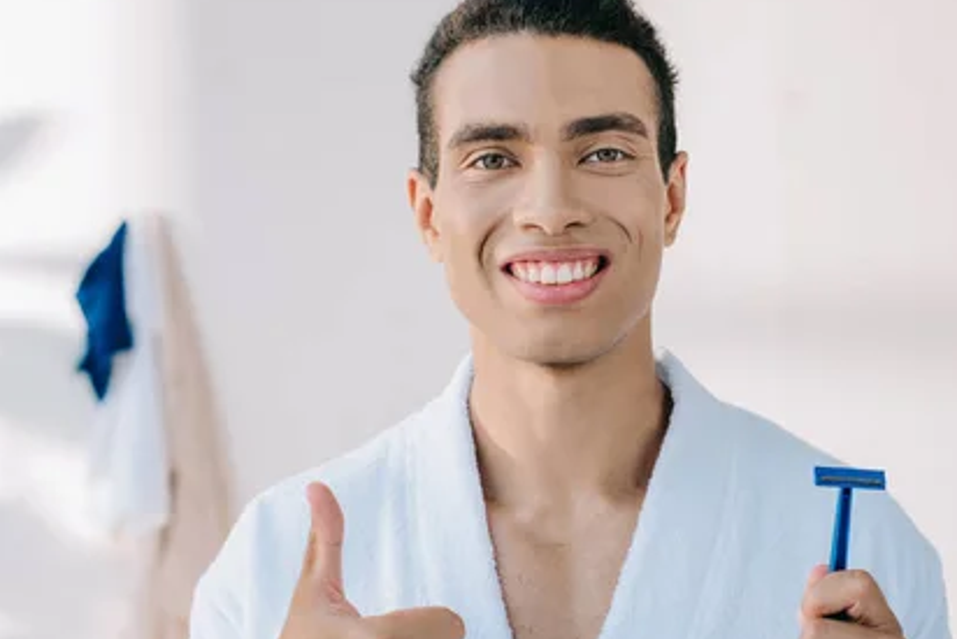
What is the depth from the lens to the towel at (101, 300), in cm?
266.6
